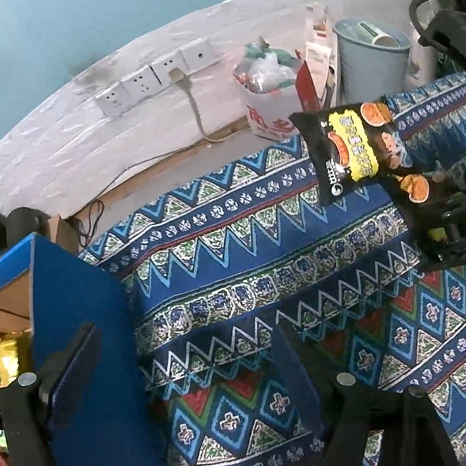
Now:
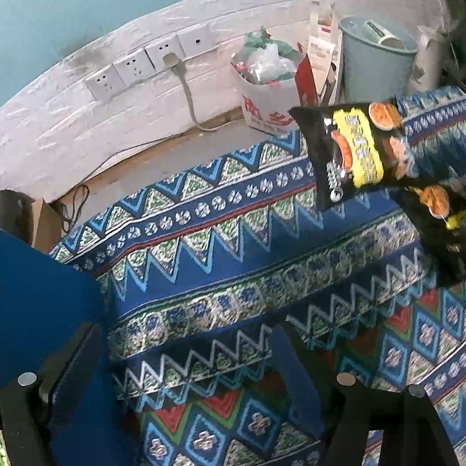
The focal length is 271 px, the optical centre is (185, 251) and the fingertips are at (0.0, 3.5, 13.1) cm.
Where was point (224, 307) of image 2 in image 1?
[242, 297]
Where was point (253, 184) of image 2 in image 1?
[261, 186]
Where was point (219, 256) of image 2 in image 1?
[234, 252]
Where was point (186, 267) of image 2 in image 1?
[205, 263]
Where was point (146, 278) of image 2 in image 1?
[169, 275]
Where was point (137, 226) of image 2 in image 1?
[158, 230]
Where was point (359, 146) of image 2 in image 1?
[354, 143]
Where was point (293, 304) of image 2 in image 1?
[304, 290]
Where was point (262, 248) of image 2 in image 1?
[273, 243]
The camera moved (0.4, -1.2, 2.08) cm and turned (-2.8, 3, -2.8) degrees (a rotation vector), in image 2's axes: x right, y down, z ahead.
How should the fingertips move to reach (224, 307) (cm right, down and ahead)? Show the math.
Match in image 1: (242, 297)
Lens distortion: small
Without the rotation = (242, 297) rotated by (2.8, -3, 2.8) degrees = (225, 285)
Shift in y = 285 − 307 = -22 px
Pixels from centre = 285 − 251 = 34 px
Depth = (focal length × move down − pixels from centre × move ahead) ÷ shift = (271 × (-1.2) − 34 × 2.08) ÷ (-22) = (-325.2 − 70.72) ÷ (-22) = -395.92 ÷ (-22) = 18.0 cm
Right of the camera = (x − centre x) × depth ÷ focal length = (224 − 185) × 18.0 ÷ 271 = 2.6 cm
Down from the camera = (y − centre y) × depth ÷ focal length = (307 − 251) × 18.0 ÷ 271 = 3.7 cm
Offset = (right, down, depth) − fingertips = (2.6, 3.7, 18.0) − (0.0, 3.5, 13.1) = (2.6, 0.2, 4.9) cm
Would the fingertips close on that exact spot? no
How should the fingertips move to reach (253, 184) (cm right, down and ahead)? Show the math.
Match in image 1: (261, 186)
Lens distortion: small
Without the rotation = (261, 186) rotated by (2.8, -3, 2.8) degrees = (250, 176)
Shift in y = 176 − 184 = -8 px, too small to triangulate
Depth by eye ≈ 20.8 cm
Right of the camera ≈ 5.5 cm
Down from the camera ≈ -5.4 cm
Offset = (right, down, depth) − fingertips = (5.5, -5.4, 20.8) − (0.0, 3.5, 13.1) = (5.5, -8.9, 7.7) cm
Would the fingertips close on that exact spot? no
